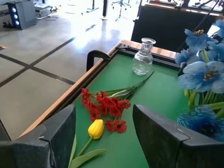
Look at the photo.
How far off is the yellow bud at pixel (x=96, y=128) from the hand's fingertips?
27.6 centimeters.
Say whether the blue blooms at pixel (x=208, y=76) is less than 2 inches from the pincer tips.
No.
